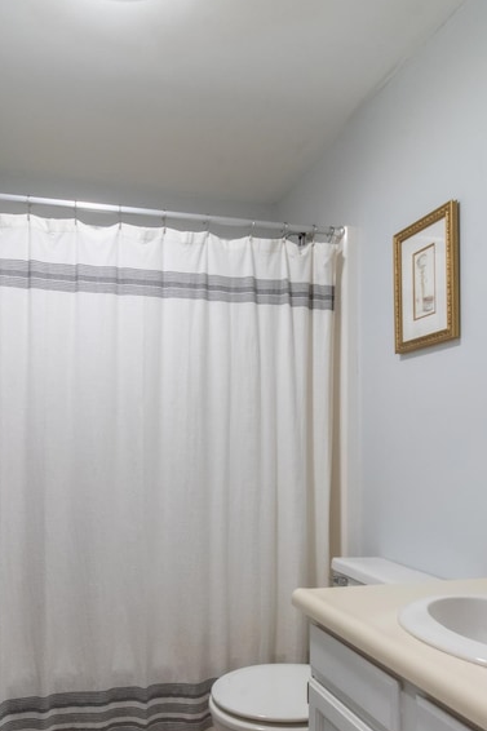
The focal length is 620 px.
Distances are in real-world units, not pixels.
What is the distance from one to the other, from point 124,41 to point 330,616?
175 centimetres

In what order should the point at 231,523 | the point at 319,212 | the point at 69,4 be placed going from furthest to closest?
the point at 319,212
the point at 231,523
the point at 69,4

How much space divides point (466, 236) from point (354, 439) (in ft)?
2.80

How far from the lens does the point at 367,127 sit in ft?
7.65

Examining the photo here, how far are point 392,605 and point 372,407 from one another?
3.45 ft

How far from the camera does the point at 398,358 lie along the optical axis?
2.06 meters

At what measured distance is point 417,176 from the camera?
1.99 metres

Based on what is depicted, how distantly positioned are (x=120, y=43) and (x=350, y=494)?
1.64 m

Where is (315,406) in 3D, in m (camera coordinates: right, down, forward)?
(0.27, 0.16, 2.34)

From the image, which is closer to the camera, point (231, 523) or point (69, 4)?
point (69, 4)

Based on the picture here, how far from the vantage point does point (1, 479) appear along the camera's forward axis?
1.99 m

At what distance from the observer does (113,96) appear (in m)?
2.31

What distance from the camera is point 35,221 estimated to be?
2172 millimetres

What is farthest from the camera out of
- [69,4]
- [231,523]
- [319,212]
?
[319,212]

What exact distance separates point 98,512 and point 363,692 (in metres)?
1.21

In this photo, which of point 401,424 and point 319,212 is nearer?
point 401,424

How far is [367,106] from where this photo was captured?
2330 mm

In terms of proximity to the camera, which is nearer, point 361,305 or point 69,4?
point 69,4

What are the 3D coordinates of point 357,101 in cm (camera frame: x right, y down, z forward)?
(40, -91, 234)

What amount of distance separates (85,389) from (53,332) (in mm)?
218

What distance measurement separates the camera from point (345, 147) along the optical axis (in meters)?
2.51

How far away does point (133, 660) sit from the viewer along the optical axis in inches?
80.1

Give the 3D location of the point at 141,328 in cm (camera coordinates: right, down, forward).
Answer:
(-36, -12, 221)
